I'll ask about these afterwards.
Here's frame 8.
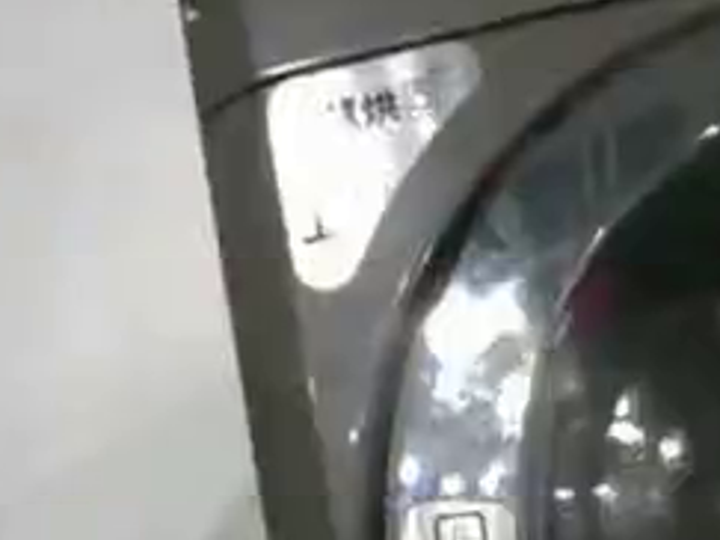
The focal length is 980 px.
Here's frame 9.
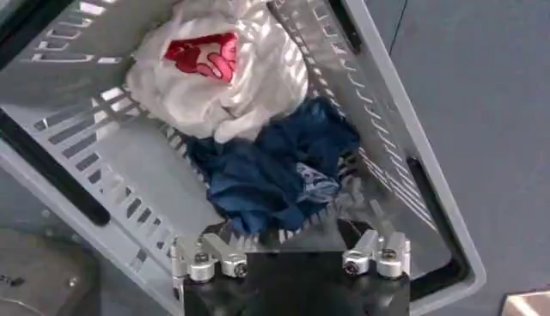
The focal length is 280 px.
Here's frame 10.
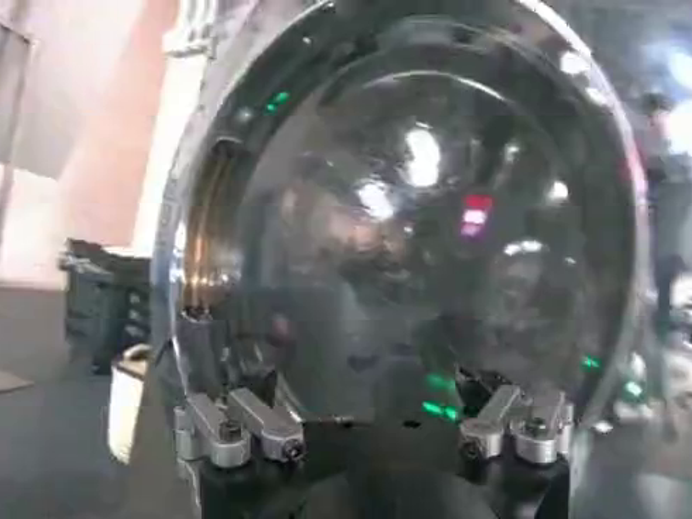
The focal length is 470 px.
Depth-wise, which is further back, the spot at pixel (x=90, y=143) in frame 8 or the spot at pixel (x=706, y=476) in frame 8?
The spot at pixel (x=90, y=143) in frame 8
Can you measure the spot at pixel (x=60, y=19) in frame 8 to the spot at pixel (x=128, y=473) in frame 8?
0.64 metres
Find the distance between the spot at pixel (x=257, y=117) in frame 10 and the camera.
0.48 metres
